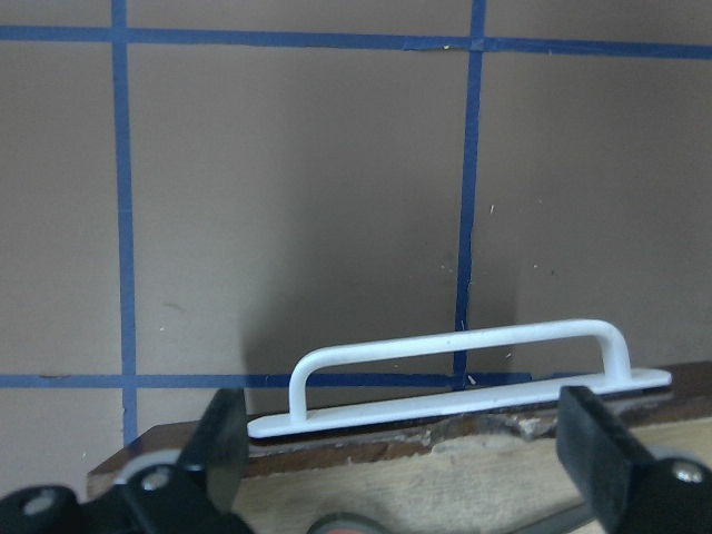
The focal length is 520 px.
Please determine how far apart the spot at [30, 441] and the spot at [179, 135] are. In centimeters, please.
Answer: Somewhere around 24.7 centimeters.
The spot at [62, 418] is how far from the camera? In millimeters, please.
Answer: I'd say 376 millimeters.
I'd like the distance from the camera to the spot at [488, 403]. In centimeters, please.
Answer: Depth: 23.7 centimeters.
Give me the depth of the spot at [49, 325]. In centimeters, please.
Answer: Depth: 36.9 centimeters.
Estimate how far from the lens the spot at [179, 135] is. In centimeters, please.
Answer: The spot at [179, 135] sits about 36.0 centimeters away.
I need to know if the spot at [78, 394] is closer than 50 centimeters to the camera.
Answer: yep
